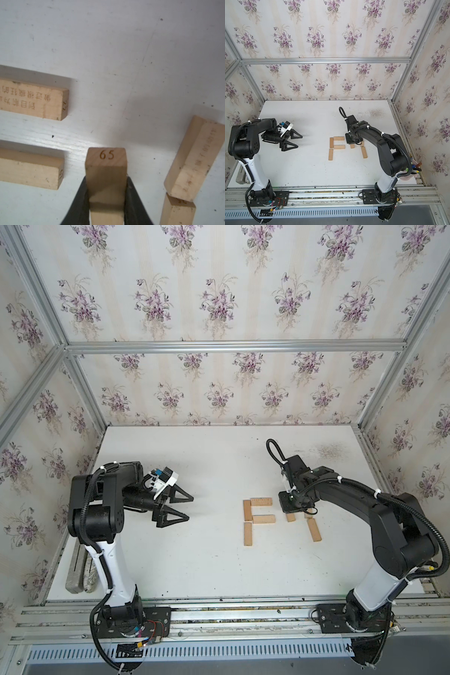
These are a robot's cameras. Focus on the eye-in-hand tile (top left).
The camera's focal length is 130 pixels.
end effector aim correction toward the building blocks near 20,97 ... 6.9 centimeters to the left / 5.3 centimeters up
end effector aim correction toward the light-tan wooden block near 105,161 ... 0.1 centimeters to the left / 3.1 centimeters up
tool tip to the building blocks near 20,97 along axis ... 3.2 centimeters
